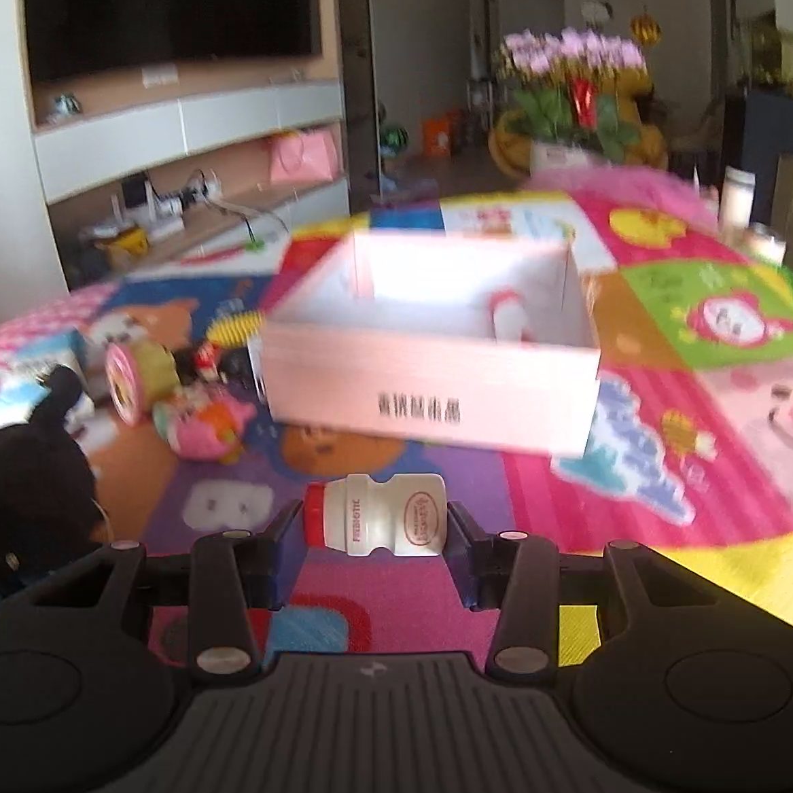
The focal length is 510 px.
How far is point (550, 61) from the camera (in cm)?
100.9
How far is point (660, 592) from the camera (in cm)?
7.2
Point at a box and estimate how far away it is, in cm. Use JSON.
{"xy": [433, 396], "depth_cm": 28.2}
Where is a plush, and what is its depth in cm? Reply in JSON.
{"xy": [20, 469], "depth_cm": 17.3}
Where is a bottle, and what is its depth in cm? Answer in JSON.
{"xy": [376, 523], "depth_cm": 12.1}
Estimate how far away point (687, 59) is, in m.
3.510
